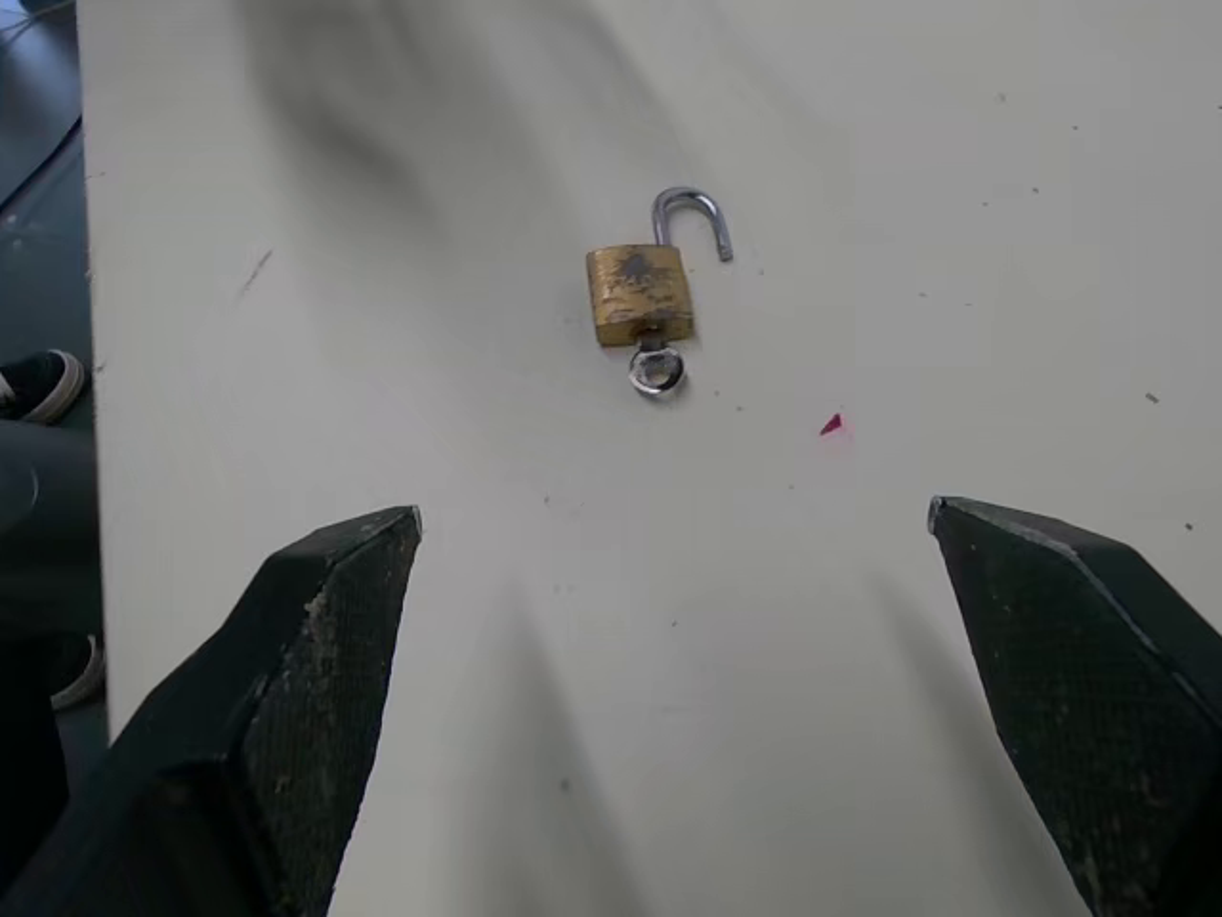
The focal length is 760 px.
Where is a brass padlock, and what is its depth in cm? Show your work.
Position in the image: (638, 281)
Edge pixels: (587, 257), (692, 300)
Apparent size = sqrt((692 - 587)^2 + (300 - 257)^2) = 113 px
Real size: about 2.9 cm
Distance from the camera = focal length * real size / apparent size = 760 * 2.9 / 113 = 19.5 cm
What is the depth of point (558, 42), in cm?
24.2
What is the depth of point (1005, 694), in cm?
8.5
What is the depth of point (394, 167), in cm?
21.8
